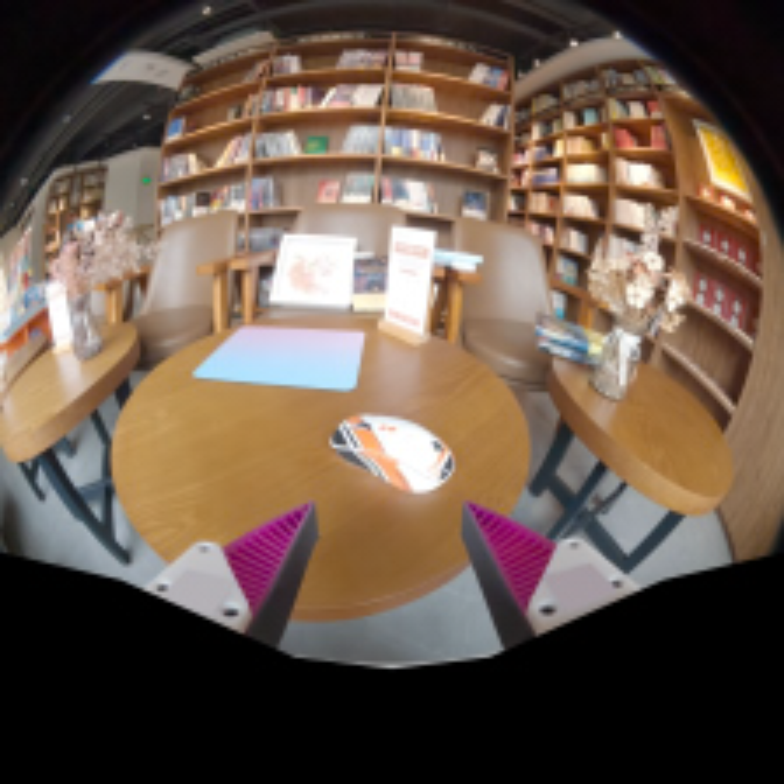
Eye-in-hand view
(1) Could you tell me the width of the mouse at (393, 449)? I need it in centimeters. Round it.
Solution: 7 cm
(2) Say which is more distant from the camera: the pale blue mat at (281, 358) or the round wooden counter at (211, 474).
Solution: The pale blue mat
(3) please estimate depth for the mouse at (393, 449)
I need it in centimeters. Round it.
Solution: 28 cm
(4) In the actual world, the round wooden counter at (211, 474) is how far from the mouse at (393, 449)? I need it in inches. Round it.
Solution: 7 in
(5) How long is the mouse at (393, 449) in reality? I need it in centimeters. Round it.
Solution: 12 cm
